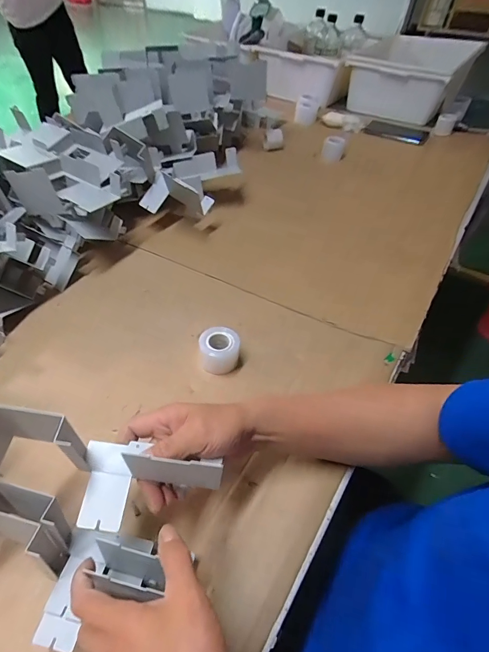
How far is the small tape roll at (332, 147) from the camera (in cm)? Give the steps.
Opposite edges: (334, 135), (334, 162)
Real span: about 6.4 cm
Apparent span = 162 - 135 = 27 px
Focal length: about 370 px
Distance = focal length * real span / apparent span = 370 * 6.4 / 27 = 87.7 cm
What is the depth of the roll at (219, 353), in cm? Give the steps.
Opposite edges: (219, 326), (219, 375)
Real span: about 7.0 cm
Apparent span = 375 - 326 = 49 px
Distance = focal length * real span / apparent span = 370 * 7.0 / 49 = 52.9 cm
